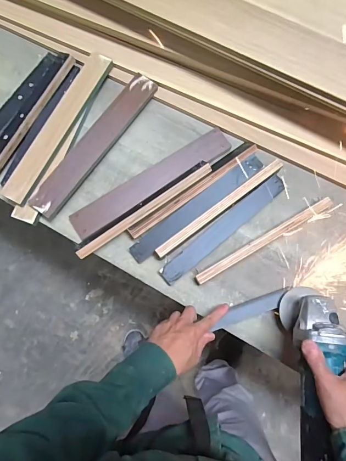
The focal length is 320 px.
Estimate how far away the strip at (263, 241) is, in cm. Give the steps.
Endpoints: (195, 280), (331, 201)
Physical span: about 29.6 cm
Apparent span = sqrt((331 - 195)^2 + (280 - 201)^2) = 157 px
Depth = focal length * physical span / apparent span = 320 * 29.6 / 157 = 60.3 cm
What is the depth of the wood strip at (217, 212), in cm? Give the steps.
Endpoints: (157, 255), (281, 161)
Physical span: about 28.5 cm
Apparent span = sqrt((281 - 157)^2 + (255 - 161)^2) = 156 px
Depth = focal length * physical span / apparent span = 320 * 28.5 / 156 = 58.5 cm
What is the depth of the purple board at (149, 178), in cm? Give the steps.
Endpoints: (74, 229), (225, 136)
Physical span: about 34.4 cm
Apparent span = sqrt((225 - 74)^2 + (229 - 136)^2) = 177 px
Depth = focal length * physical span / apparent span = 320 * 34.4 / 177 = 62.2 cm
